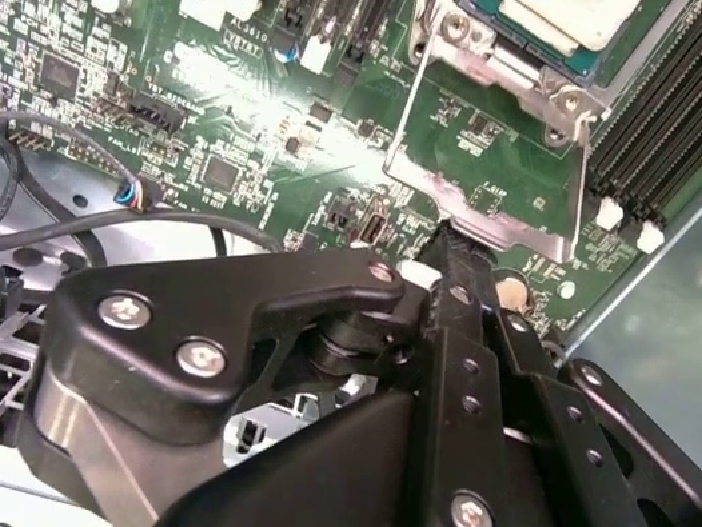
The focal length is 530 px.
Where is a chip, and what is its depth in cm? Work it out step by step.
Location: (59, 75)
Endpoints: (40, 72), (78, 81)
Span in pixels = sqrt((78 - 40)**2 + (81 - 72)**2) = 39 px
Real span ~ 1.2 cm
Distance from the camera = focal length * real span / span in pixels = 530 * 1.2 / 39 = 16.3 cm
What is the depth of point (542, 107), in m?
0.184
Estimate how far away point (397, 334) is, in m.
0.111
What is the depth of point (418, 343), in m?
0.105
